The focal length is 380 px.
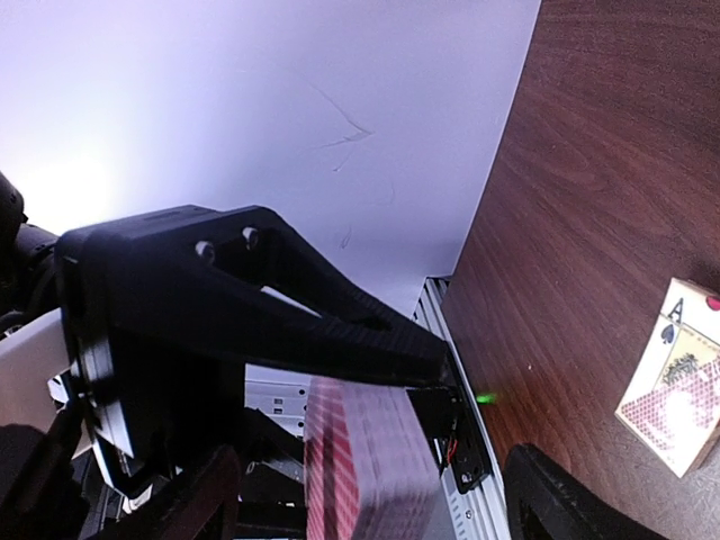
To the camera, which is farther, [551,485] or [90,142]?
[90,142]

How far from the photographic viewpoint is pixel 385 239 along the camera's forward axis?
0.54m

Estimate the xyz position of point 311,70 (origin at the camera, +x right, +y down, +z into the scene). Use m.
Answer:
(-0.062, -0.225, 0.394)

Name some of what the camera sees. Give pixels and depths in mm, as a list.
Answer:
- deck [366,456]: 61 mm

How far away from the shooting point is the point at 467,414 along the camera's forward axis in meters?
0.41

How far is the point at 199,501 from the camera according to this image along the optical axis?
0.07 meters

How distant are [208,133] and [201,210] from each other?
0.37m

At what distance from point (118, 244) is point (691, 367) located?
0.24m

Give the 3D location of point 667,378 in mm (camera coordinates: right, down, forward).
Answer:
(165, 61, 157)

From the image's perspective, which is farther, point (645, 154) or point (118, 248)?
point (645, 154)

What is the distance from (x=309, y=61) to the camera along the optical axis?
0.39m

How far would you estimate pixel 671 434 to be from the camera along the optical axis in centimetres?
14.6

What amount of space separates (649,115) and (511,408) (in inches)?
11.16

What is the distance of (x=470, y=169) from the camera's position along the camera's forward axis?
18.66 inches

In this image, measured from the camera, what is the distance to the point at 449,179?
1.593 ft

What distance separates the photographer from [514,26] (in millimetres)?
351

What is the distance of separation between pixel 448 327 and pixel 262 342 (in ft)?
1.48

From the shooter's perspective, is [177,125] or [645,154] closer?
[645,154]
